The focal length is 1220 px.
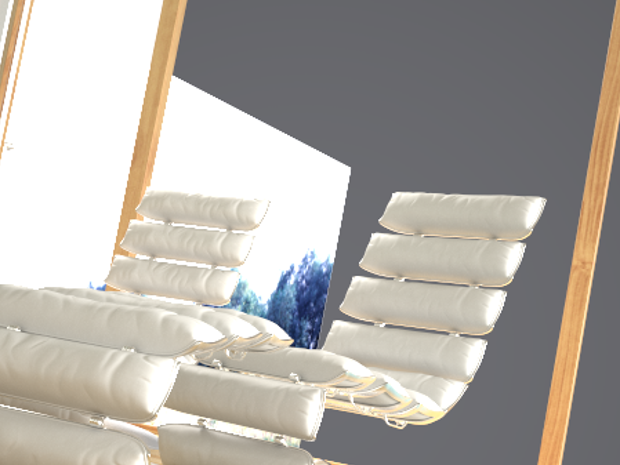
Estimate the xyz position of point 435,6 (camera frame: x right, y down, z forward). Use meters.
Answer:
(0.50, -0.91, 4.97)

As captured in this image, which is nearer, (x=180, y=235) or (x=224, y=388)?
(x=224, y=388)

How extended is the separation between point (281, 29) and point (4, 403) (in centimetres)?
205

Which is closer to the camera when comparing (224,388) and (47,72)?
(224,388)

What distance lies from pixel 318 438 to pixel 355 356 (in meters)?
1.25

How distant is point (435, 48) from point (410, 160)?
46 cm

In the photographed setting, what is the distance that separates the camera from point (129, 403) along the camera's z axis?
2.26m

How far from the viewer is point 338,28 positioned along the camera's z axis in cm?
507

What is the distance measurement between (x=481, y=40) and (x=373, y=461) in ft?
5.61

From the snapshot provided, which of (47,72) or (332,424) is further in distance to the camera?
(47,72)

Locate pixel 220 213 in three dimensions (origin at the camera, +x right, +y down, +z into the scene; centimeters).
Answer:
(-34, -7, 461)

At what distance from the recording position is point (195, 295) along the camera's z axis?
4474 millimetres

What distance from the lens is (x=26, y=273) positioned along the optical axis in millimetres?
23320

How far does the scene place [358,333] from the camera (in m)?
3.63

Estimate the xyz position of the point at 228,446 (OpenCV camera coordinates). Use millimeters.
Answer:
(-206, 540, 3065)

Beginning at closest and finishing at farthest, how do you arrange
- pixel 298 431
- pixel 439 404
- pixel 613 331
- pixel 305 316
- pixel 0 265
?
pixel 298 431
pixel 439 404
pixel 613 331
pixel 305 316
pixel 0 265

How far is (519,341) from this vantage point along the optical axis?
4.64 metres

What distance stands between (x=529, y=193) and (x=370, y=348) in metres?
1.42

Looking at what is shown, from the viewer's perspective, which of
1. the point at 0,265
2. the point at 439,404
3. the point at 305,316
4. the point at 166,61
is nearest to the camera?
the point at 439,404

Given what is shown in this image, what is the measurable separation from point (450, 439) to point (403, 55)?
154 centimetres

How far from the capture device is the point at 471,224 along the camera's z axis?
12.0 ft

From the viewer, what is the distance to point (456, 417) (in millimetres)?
4655

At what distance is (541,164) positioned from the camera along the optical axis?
15.5 feet
